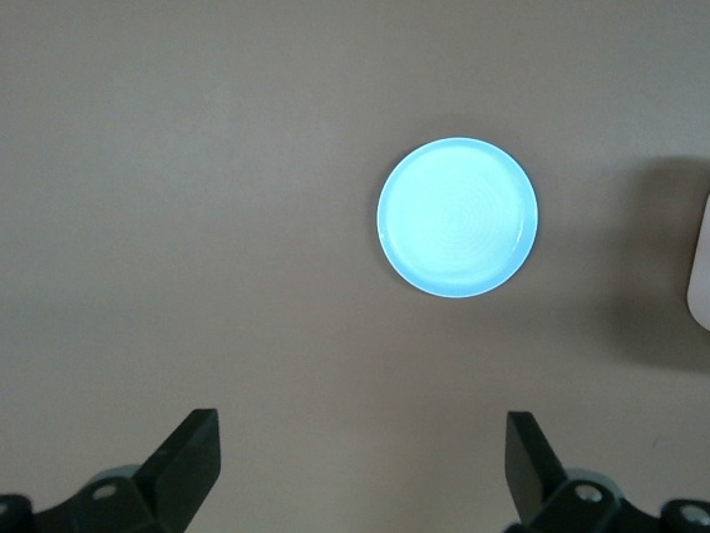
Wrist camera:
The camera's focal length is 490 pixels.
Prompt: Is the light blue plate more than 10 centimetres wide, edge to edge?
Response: yes

